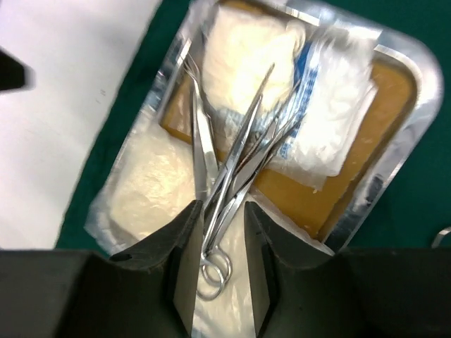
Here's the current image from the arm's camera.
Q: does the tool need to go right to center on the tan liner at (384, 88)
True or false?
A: true
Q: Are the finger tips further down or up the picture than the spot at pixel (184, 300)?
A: up
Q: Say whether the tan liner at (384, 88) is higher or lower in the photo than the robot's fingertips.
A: higher
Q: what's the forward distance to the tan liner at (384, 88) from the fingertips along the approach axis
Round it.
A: 3 inches
